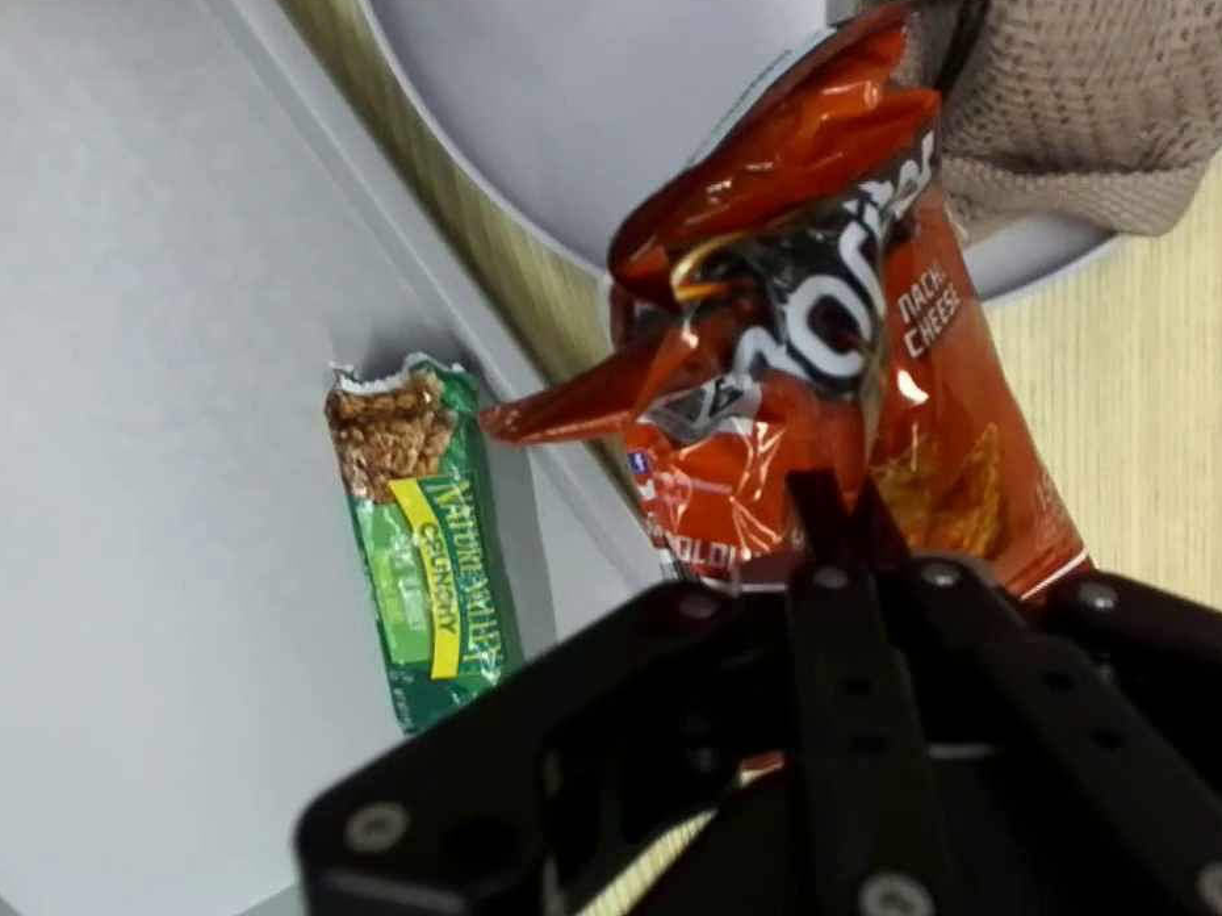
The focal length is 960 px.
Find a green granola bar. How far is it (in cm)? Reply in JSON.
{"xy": [400, 418], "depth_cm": 27.6}
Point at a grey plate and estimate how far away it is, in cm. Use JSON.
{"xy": [574, 70], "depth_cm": 26.5}
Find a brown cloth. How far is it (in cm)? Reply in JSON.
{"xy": [1105, 70], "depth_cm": 21.4}
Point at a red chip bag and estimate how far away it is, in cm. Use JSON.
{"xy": [802, 359], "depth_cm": 14.4}
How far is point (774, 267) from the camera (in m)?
0.143
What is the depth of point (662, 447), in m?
0.152
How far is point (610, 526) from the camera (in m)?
0.294
